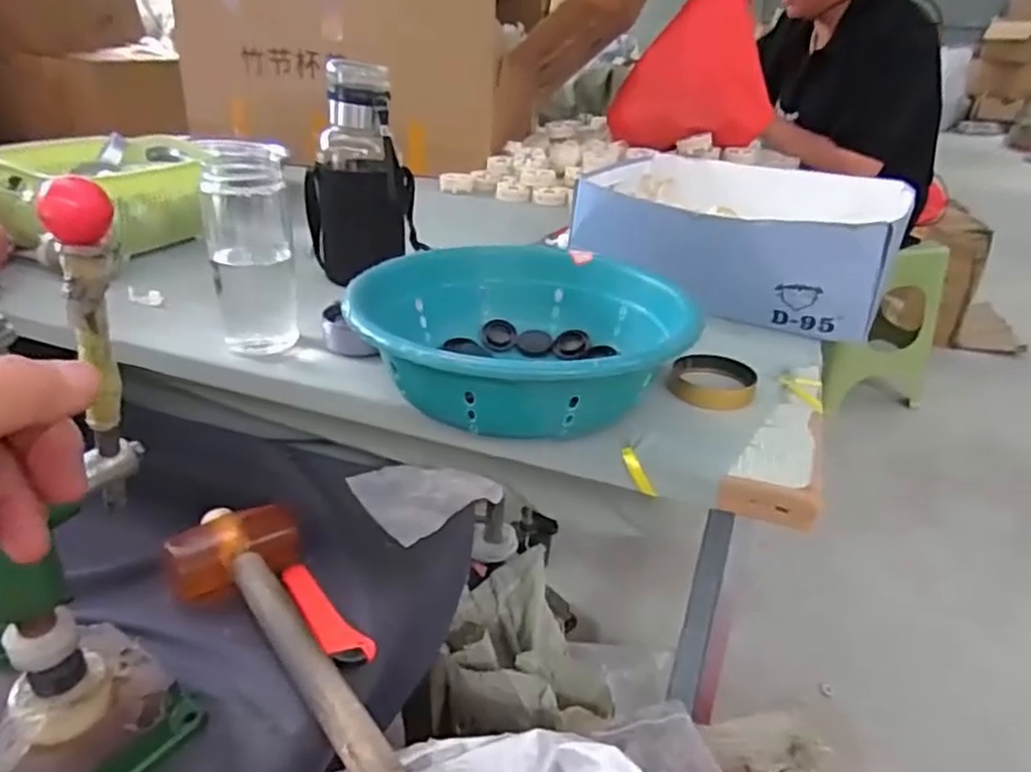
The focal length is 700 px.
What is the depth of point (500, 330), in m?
0.508
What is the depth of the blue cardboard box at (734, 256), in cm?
81.7
